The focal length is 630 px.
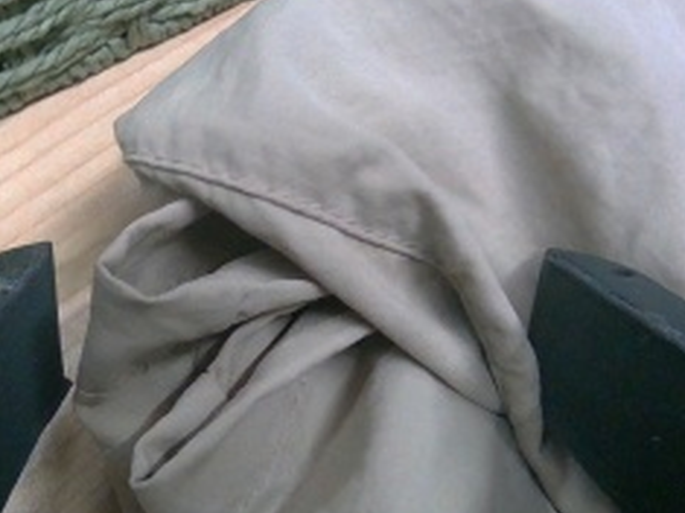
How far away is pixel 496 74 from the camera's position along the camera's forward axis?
9.0 cm

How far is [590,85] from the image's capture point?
90 millimetres

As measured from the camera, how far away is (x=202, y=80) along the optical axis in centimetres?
8.3

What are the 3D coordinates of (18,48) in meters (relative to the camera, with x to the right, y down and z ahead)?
(-0.064, -0.041, 0.116)

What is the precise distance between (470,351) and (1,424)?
0.059m

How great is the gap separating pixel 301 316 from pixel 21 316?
36 mm

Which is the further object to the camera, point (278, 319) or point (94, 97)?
point (94, 97)

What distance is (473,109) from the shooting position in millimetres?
89

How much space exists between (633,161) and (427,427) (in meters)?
0.044

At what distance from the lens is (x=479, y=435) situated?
0.083 metres

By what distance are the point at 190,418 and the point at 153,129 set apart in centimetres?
3.7

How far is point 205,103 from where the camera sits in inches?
3.15

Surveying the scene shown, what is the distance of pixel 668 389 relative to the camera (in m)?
0.071

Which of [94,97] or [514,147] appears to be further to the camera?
[94,97]

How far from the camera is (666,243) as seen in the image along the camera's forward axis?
0.288 feet

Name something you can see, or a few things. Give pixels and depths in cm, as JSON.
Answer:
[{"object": "cloth", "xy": [319, 354], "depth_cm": 7.9}]

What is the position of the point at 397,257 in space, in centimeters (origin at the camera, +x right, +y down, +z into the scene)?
(0.7, 0.0, 8.1)
